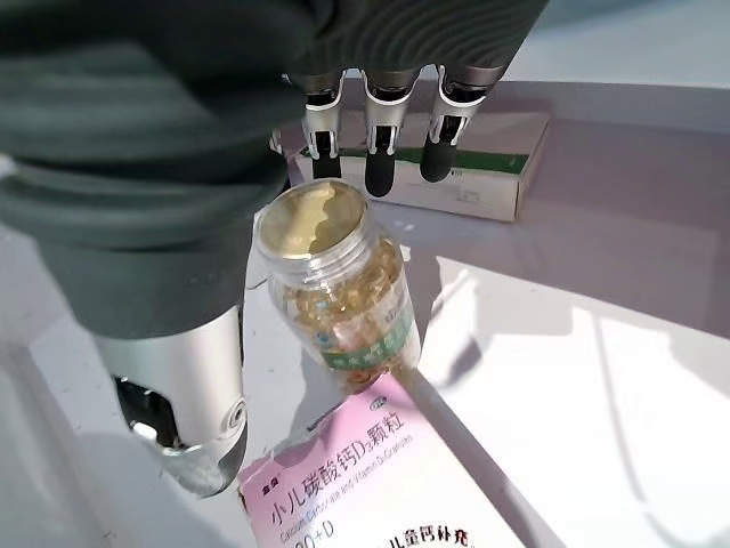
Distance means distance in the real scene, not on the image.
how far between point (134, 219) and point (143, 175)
Approximately 0.6 centimeters.
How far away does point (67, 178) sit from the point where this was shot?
Approximately 4.5 centimeters.
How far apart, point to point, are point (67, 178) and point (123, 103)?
Approximately 1.3 centimeters.
